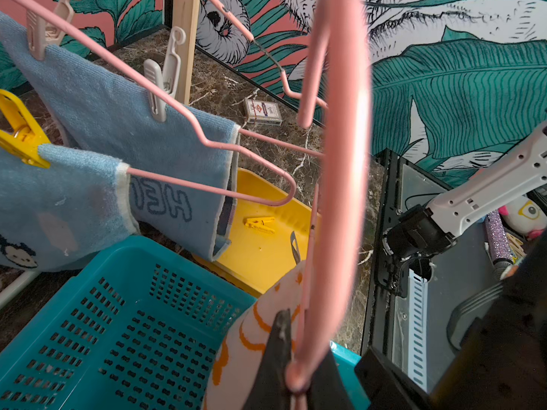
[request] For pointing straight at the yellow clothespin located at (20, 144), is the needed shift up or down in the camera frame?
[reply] up
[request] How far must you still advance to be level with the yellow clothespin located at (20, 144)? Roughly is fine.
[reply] 84 mm
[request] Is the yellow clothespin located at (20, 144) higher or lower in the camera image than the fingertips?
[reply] higher
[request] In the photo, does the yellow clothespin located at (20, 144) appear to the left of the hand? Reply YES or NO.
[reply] YES
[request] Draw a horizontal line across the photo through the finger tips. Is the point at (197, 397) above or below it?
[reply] below
